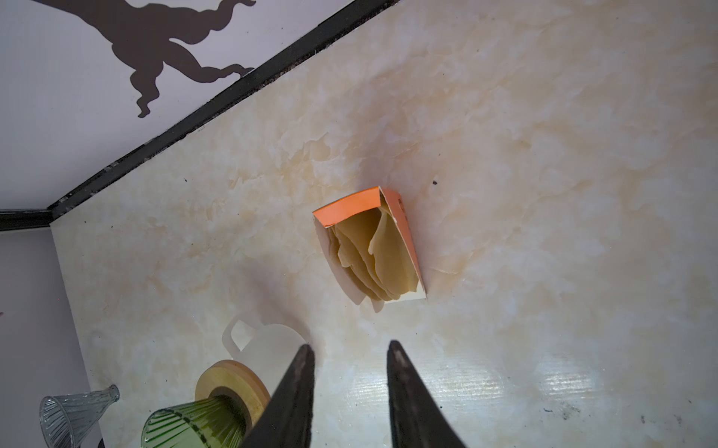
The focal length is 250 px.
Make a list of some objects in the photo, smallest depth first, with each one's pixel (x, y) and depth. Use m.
- orange coffee filter box: [365, 235], 0.184 m
- green glass: [218, 421], 0.215 m
- round wooden coaster: [233, 375], 0.248 m
- white plastic cup: [269, 354], 0.351 m
- clear glass: [66, 421], 0.417 m

